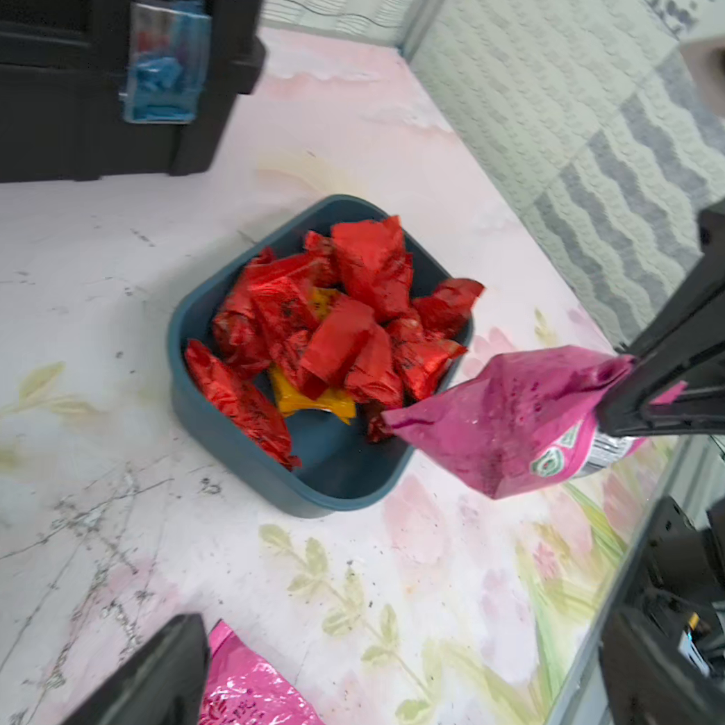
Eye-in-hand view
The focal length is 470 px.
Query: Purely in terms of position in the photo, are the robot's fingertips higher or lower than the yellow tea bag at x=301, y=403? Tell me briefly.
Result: In the photo, the robot's fingertips appear lower than the yellow tea bag at x=301, y=403.
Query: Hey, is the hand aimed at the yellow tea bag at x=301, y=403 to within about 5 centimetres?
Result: no
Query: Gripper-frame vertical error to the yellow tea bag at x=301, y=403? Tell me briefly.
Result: Shift 7.5 centimetres down.
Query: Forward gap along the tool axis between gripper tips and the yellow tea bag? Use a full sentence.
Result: Ignoring sideways offset, the yellow tea bag is ahead of the fingertips along the approach axis by 21.9 centimetres.
